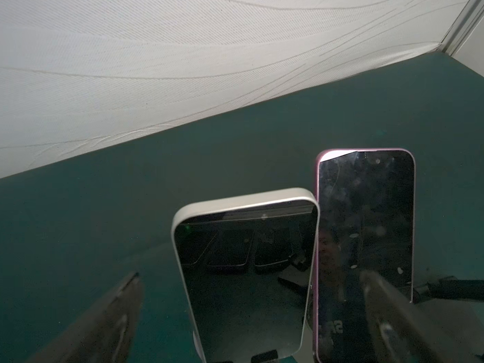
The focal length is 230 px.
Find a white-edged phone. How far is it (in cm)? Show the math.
Position in the image: (243, 278)
Endpoints: (185, 293), (309, 274)
Size in pixels = √((309 − 185)² + (293 − 274)²) = 125 px
Physical size ≈ 6.9 cm
Distance from the camera = focal length × physical size / size in pixels = 230 × 6.9 / 125 = 12.7 cm
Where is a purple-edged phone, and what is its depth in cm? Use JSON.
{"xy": [365, 213], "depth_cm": 15.9}
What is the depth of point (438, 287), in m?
0.214
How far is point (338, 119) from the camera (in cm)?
39.5
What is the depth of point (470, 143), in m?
0.373
